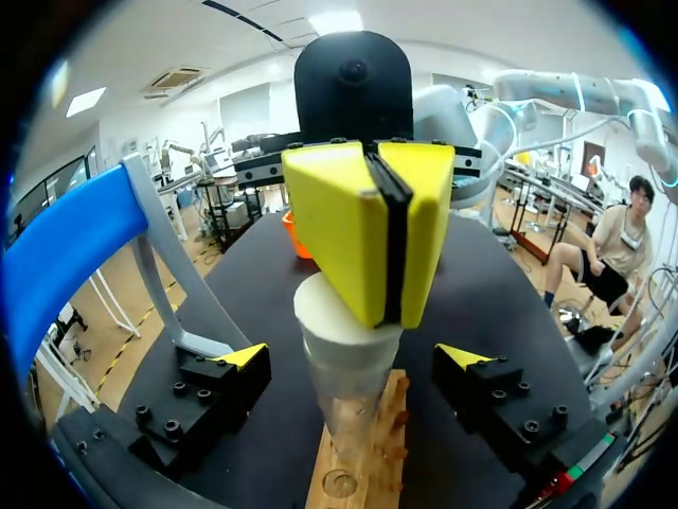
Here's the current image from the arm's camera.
camera to the spot at (x=400, y=455) distance pls Approximately 15.1 centimetres.
distance from camera to the spot at (x=536, y=213)? 273.6 centimetres or so.
The spot at (x=382, y=432) or the spot at (x=280, y=223), which one's closer? The spot at (x=382, y=432), it seems.
Give me the direct distance from the spot at (x=527, y=278) to the spot at (x=400, y=455). Around 43.1 centimetres, point to point.
Is the spot at (x=527, y=278) farther from the camera than the spot at (x=530, y=315)? Yes
distance from camera to the spot at (x=186, y=315)? Somewhere near 31.8 centimetres.
Quick check: how far is the spot at (x=382, y=432) from the spot at (x=186, y=315)? It comes to 36.1 centimetres.
